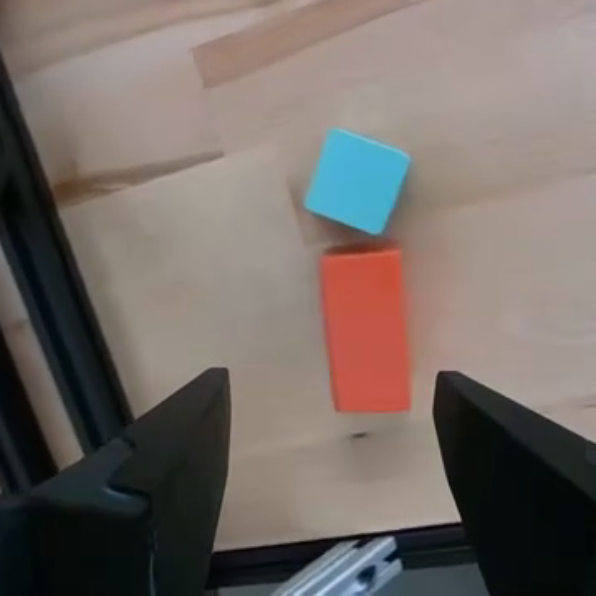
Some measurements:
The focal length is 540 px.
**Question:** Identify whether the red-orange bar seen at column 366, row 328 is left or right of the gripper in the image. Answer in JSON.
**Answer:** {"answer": "right"}

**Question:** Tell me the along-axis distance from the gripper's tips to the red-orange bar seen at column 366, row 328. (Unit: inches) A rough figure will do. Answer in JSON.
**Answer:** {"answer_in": 3}

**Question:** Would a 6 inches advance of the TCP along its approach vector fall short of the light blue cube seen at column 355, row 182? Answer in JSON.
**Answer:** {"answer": false}

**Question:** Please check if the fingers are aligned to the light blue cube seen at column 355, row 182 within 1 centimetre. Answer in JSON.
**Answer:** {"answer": false}

